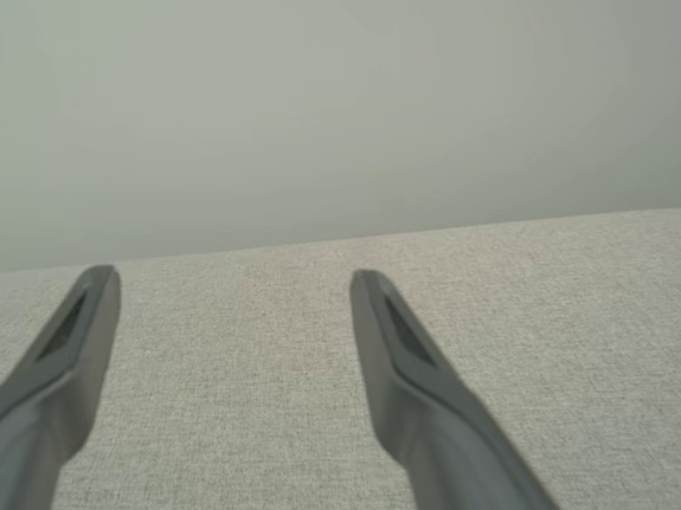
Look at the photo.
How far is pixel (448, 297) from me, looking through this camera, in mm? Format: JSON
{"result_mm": 389}
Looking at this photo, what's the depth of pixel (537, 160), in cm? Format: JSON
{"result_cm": 66.2}
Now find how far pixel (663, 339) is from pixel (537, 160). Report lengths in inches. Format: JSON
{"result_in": 13.8}
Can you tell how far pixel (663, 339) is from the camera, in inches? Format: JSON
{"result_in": 13.6}
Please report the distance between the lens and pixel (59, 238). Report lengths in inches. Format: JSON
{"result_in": 28.0}
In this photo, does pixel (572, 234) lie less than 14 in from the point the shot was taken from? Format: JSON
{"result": false}
